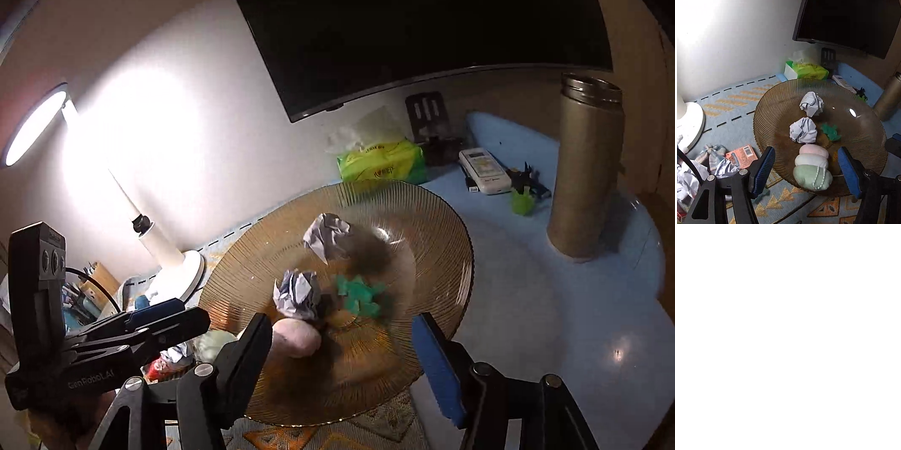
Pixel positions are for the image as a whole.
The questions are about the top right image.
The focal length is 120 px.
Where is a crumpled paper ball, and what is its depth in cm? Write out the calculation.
Position in the image: (804, 130)
Opposite edges: (789, 130), (817, 130)
Size in the image = 817 − 789 = 28 px
Real size ≈ 5.2 cm
Distance from the camera = focal length × real size ÷ size in the image = 120 × 5.2 ÷ 28 = 22.3 cm
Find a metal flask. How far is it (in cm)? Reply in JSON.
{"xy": [892, 96], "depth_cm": 30.7}
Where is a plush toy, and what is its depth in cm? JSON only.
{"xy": [811, 168], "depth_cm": 15.2}
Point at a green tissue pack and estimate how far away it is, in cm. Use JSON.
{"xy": [806, 71], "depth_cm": 36.1}
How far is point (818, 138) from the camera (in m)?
0.27
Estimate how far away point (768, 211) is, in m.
0.14
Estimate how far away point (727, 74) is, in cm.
28.5
